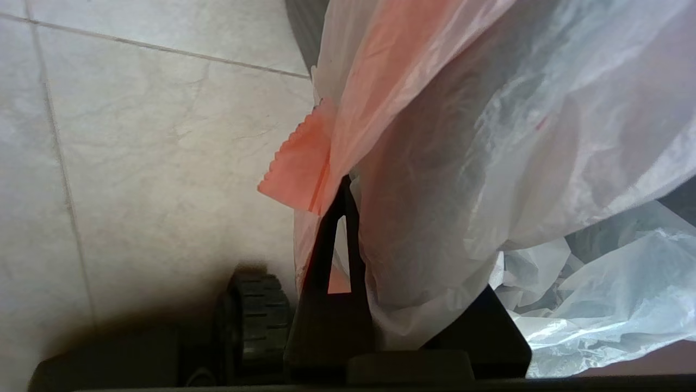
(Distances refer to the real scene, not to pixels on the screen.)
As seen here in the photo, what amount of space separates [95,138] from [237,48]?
0.15 m

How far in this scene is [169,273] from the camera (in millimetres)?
450

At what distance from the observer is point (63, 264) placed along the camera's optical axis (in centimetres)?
39.8

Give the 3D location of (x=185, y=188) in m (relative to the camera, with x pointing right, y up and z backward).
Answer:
(-0.170, 0.012, -0.373)

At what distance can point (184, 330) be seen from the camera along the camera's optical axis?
1.479 feet

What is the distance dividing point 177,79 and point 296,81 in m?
0.10

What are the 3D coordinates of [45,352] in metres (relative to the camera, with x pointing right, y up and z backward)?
(-0.414, -0.210, -0.486)

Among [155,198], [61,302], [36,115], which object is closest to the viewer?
[36,115]

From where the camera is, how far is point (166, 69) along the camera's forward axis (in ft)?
0.96

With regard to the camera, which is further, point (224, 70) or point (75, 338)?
point (75, 338)

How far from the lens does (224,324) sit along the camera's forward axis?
1.367ft

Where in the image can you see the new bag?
(462,136)

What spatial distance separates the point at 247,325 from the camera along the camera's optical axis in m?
0.40

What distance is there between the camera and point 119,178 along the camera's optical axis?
13.62 inches

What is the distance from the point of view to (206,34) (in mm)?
282

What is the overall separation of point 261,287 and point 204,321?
6.19 inches

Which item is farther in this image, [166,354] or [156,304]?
[156,304]

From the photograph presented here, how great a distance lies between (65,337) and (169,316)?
0.13 m

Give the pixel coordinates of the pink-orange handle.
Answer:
[298,171]
